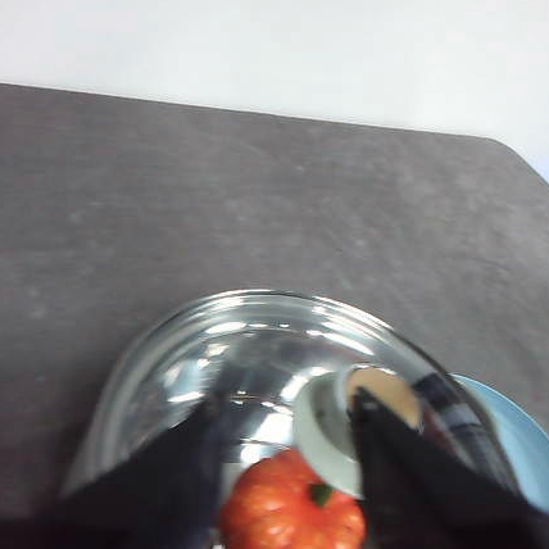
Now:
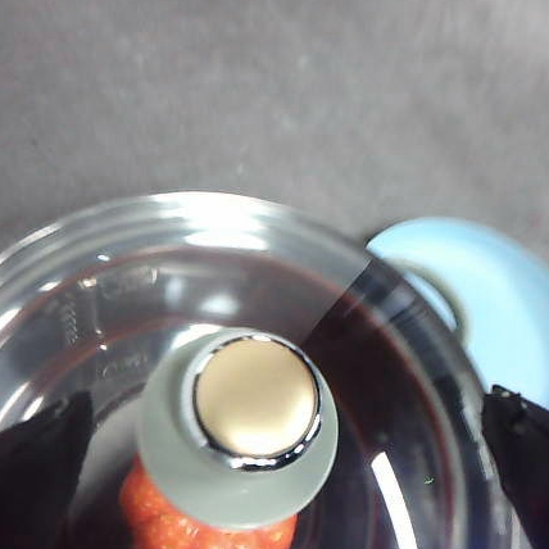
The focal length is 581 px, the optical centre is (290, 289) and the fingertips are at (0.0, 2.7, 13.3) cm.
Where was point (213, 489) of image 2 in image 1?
[342, 455]
